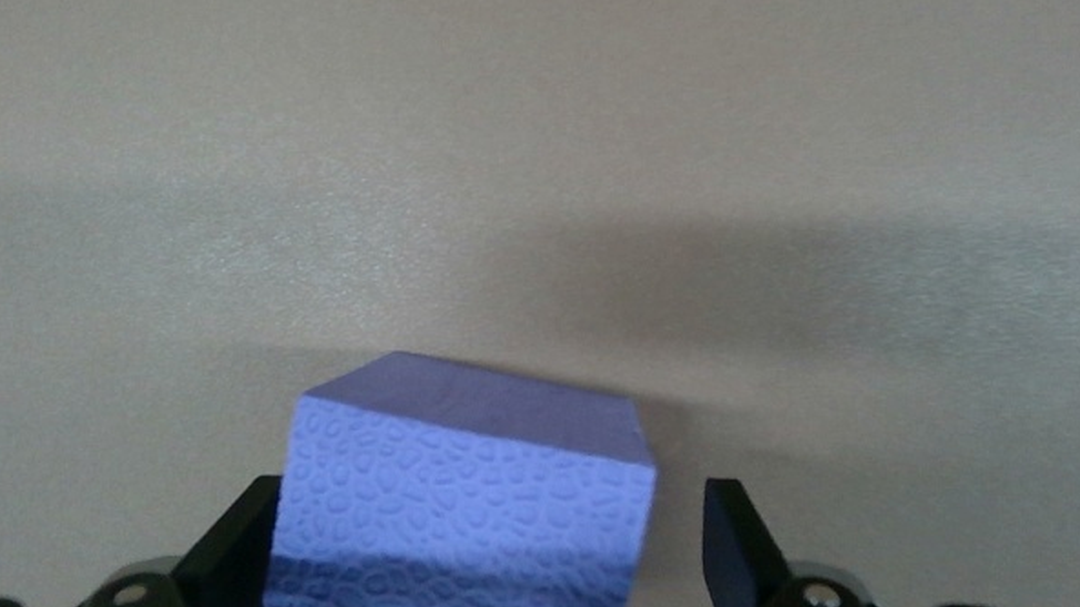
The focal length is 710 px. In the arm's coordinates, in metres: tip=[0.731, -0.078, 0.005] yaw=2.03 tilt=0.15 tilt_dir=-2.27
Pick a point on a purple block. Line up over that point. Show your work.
Purple block: at (456, 545)
Going straight down, the gripper lands at: (498, 519)
Error right in the picture ~ -0.001 m
Error up in the picture ~ 0.013 m (measured in the arm's xy plane; from this camera angle, the point appears below the landing spot)
Picture right, in the arm's axes = (cos(yaw), sin(yaw)) = (cos(2.03), sin(2.03)) = (-0.443, 0.896)
Picture up, in the arm's axes = (-sin(yaw), cos(yaw)) = (-0.896, -0.443)
Move = error right * picture right + error up * picture up = -0.001 * (-0.443, 0.896) + 0.013 * (-0.896, -0.443) = (-0.011, -0.007) m
New position = tip + move = (0.731, -0.078) + (-0.011, -0.007) = (0.720, -0.085) m
Length of the move = sqrt((-0.011)**2 + (-0.007)**2) = 0.013 m
Lined up before moving (within 0.02 m)? 0.013 < 0.02, so yes
